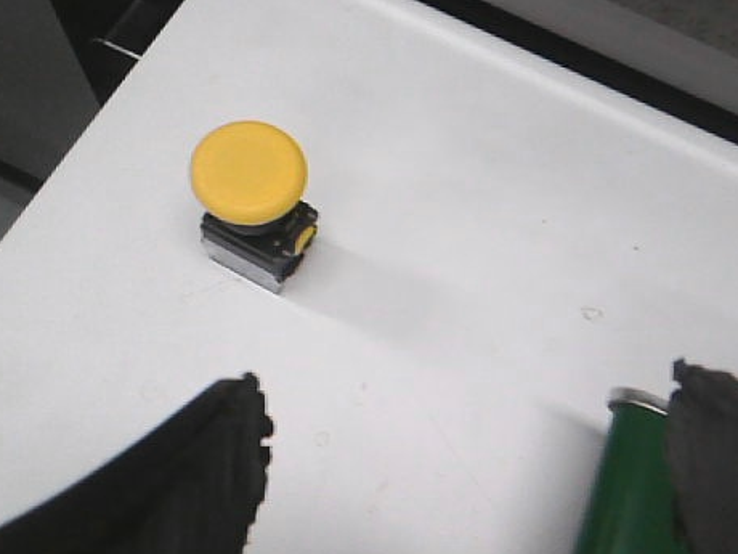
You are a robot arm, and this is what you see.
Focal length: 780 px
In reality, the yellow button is 3.7 centimetres wide.
